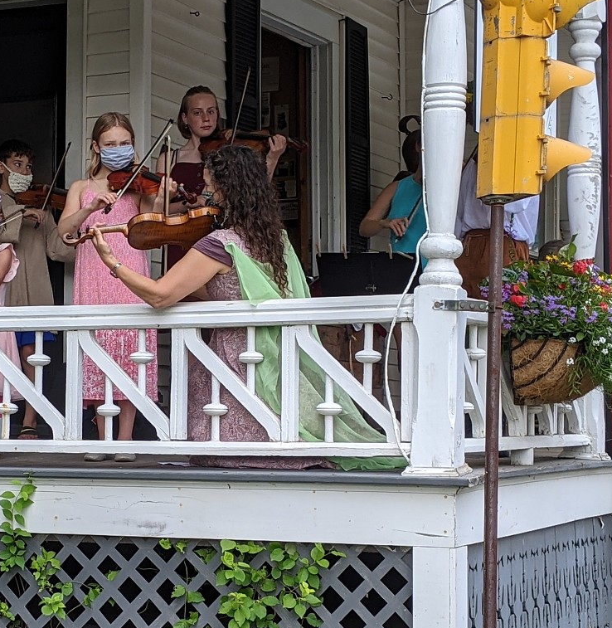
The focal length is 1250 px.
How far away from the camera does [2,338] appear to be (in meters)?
6.07

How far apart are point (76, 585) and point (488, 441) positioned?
1881mm

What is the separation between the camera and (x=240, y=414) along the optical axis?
484 centimetres

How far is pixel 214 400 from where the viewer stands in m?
4.76

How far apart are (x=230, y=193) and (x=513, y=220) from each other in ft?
5.32

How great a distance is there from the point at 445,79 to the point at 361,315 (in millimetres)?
902

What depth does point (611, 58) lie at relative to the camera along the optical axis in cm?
620

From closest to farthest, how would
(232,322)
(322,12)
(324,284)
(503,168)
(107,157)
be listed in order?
(503,168) → (232,322) → (107,157) → (324,284) → (322,12)

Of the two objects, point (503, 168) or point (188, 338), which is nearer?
point (503, 168)

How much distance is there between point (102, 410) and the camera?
489 centimetres

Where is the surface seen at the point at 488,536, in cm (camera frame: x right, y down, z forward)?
(56, 69, 389)

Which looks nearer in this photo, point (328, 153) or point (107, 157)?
point (107, 157)

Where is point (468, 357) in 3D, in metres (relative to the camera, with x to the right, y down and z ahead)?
(0.62, 0.16, 4.77)

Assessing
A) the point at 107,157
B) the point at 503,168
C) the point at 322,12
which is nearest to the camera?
the point at 503,168

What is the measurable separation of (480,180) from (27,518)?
226cm

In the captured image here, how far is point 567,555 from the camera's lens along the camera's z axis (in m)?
5.61

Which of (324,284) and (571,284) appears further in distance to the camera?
(324,284)

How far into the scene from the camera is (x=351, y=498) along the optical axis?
4.48 metres

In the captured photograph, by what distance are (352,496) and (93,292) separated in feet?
5.94

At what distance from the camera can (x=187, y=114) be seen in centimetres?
629

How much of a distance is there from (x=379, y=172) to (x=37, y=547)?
4.99 metres

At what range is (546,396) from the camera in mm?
5319

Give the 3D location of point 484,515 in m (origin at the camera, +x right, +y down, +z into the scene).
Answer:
(0.58, 0.66, 4.12)
